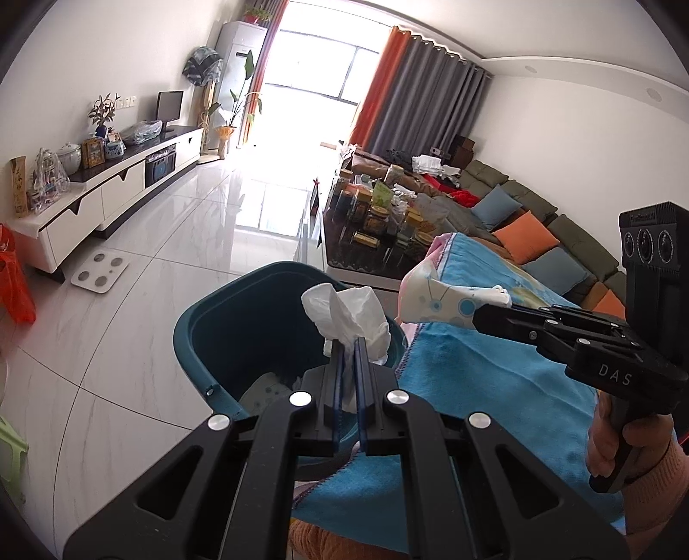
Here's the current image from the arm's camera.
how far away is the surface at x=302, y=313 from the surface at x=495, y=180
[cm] About 279.1 cm.
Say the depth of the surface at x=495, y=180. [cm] About 234.3 cm.
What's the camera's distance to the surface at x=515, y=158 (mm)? About 2353 mm.
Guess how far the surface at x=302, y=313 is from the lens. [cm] About 32.6 cm.
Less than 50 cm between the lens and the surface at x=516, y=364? Yes.
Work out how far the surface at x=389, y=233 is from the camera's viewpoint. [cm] About 109.9 cm.
